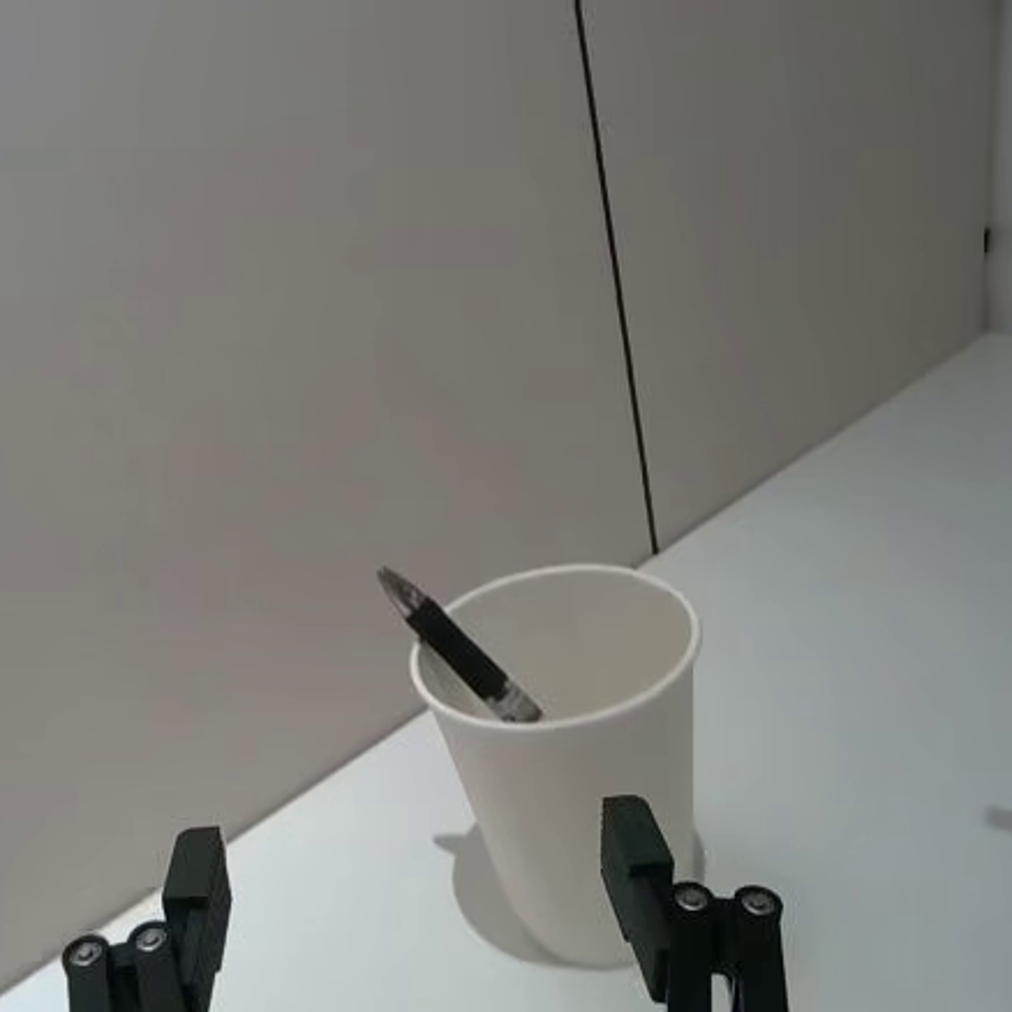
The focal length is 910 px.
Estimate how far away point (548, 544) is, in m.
0.494
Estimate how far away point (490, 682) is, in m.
0.295
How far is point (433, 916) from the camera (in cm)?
34.4
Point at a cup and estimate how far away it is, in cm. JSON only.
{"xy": [560, 763], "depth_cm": 24.8}
